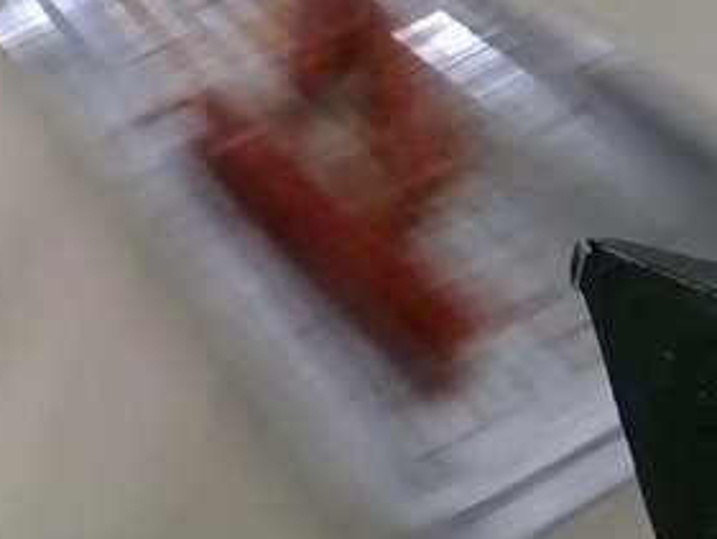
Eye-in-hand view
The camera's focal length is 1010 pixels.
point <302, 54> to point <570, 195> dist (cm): 8.1
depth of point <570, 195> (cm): 26.2
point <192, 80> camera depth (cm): 27.6
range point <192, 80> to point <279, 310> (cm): 8.6
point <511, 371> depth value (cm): 21.8
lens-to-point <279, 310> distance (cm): 22.3
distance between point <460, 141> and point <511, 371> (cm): 7.7
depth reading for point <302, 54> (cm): 28.0
